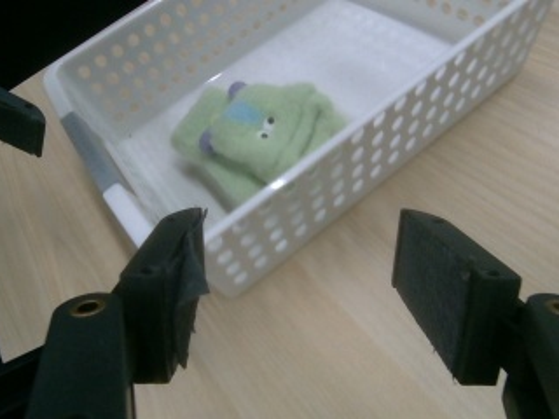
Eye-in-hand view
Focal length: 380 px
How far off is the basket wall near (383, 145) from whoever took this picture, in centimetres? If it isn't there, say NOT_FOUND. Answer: Approx. 21.3 centimetres.
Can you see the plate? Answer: Nope.
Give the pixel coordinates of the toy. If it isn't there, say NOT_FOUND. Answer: (259, 131)
